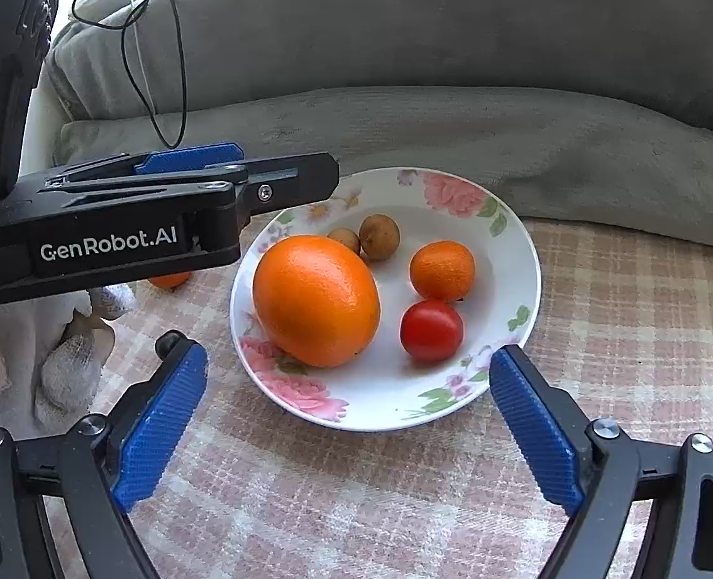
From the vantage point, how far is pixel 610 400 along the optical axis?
6.83 inches

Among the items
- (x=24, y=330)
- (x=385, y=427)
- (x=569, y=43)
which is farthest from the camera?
(x=569, y=43)

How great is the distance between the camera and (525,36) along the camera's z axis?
19.6 cm

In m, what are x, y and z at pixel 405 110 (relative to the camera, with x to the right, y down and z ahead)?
(0.036, -0.126, 0.253)

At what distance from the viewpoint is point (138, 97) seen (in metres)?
0.359

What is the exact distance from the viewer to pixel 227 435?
0.212m

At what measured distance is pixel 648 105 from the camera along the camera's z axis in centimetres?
19.2

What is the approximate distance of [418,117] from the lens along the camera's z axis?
0.825 ft

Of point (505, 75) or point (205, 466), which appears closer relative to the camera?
point (205, 466)

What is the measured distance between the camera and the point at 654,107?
0.190 meters

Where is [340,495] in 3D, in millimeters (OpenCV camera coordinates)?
(-7, 107, 181)

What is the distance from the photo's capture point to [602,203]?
8.69 inches

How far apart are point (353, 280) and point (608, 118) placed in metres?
0.197

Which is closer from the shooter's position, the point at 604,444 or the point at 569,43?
the point at 604,444

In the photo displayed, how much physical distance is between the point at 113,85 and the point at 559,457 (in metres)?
0.518

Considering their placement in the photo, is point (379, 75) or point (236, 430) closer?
point (236, 430)

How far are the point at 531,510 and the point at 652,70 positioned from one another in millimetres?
274

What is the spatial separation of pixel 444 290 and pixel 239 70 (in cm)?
25.7

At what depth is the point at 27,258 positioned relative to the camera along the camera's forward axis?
2.63 inches

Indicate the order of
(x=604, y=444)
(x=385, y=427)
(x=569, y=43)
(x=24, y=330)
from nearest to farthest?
(x=604, y=444) → (x=24, y=330) → (x=385, y=427) → (x=569, y=43)

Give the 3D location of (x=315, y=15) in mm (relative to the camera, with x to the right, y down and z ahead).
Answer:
(-29, -199, 231)

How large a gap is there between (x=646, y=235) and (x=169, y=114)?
452 mm

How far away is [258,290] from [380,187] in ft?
0.392
